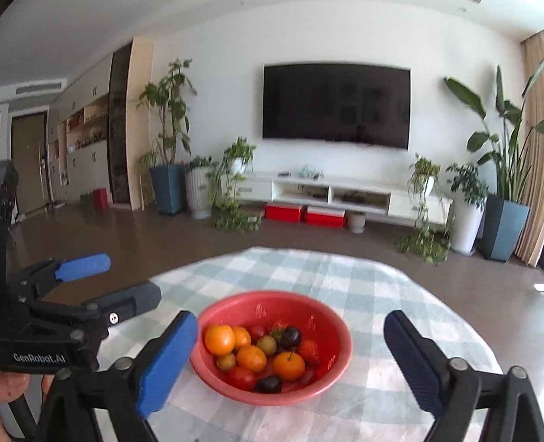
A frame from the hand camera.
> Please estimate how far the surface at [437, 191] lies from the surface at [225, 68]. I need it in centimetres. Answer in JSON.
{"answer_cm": 238.4}
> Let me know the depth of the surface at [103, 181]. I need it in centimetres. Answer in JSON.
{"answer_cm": 292.3}
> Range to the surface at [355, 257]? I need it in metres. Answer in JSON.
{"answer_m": 1.620}
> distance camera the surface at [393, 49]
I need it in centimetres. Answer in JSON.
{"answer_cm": 163.7}
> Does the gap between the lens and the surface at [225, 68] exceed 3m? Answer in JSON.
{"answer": false}
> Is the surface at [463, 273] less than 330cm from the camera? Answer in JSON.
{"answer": true}
